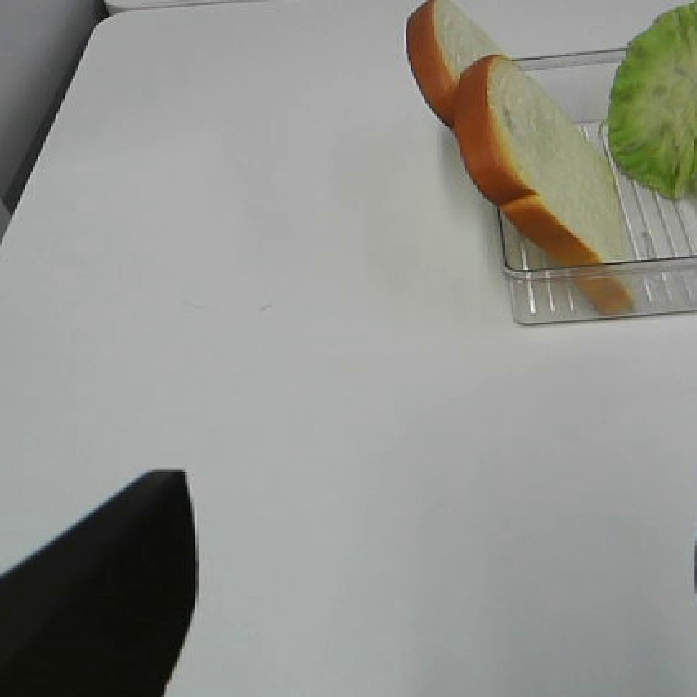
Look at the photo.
The approach-axis offset between the TCP and the bread at (555, 179) is 32.0 cm.
The bread at (555, 179) is positioned to the gripper's right.
